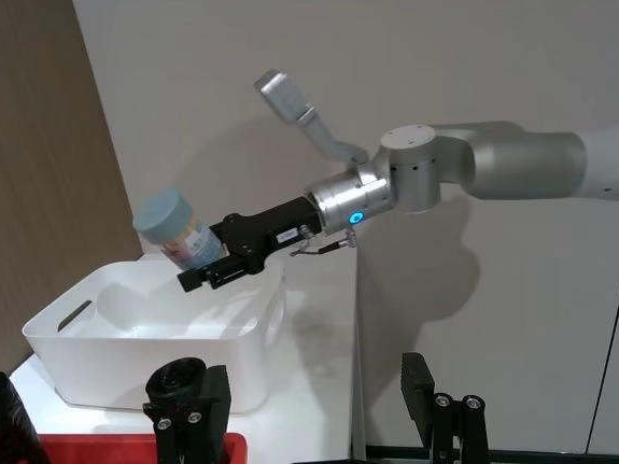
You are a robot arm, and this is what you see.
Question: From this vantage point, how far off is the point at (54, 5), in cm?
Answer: ~70.6 centimeters

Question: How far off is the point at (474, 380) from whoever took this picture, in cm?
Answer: ~101.7 centimeters

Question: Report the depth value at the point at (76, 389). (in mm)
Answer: ~507 millimeters

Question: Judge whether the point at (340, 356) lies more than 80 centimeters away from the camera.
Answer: nope

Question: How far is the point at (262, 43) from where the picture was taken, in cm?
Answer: ~74.5 centimeters

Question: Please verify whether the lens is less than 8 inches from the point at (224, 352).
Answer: nope

